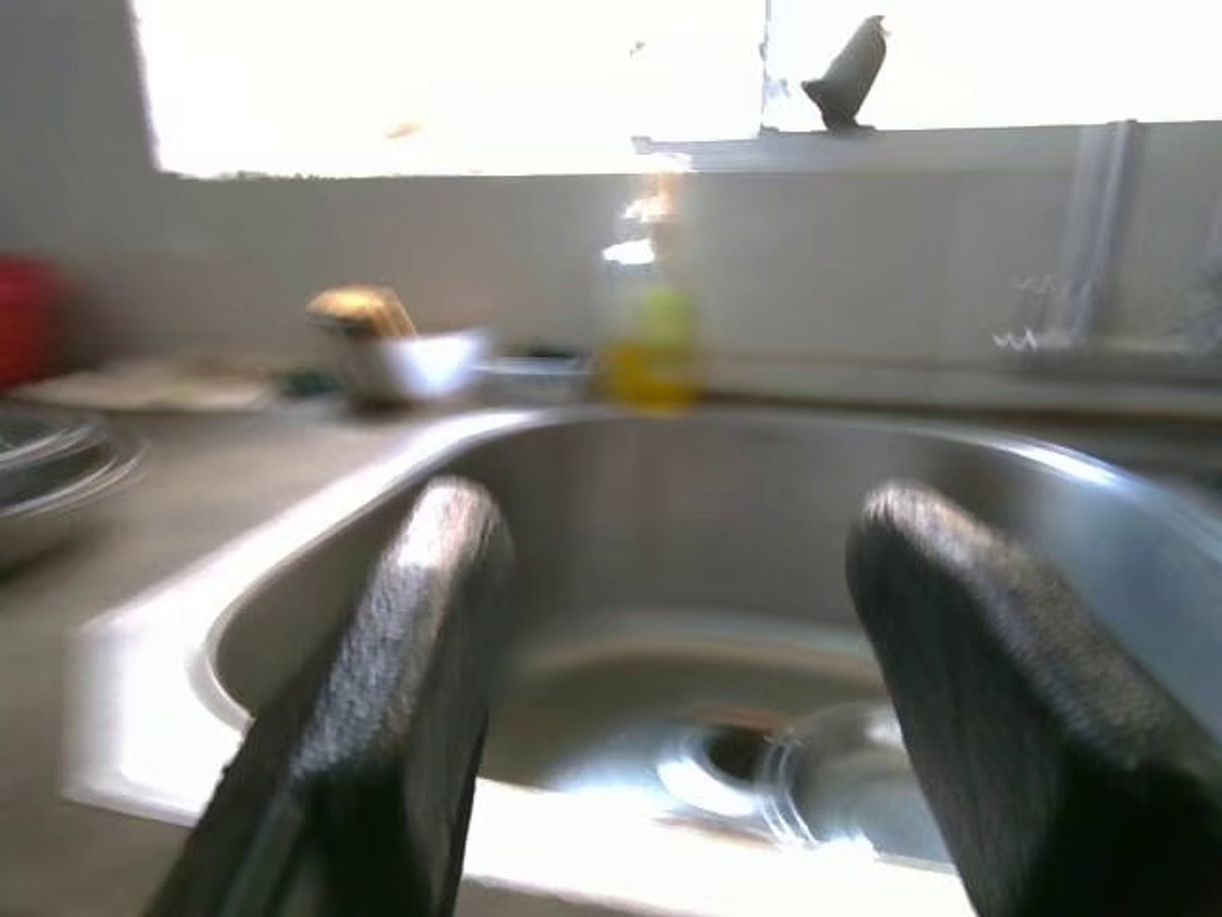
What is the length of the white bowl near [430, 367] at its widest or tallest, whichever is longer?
0.115 m

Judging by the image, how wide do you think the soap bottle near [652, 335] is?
0.068 m

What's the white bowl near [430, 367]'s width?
0.053 m

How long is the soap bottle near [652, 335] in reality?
0.182 m

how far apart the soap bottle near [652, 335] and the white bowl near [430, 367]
0.179 m

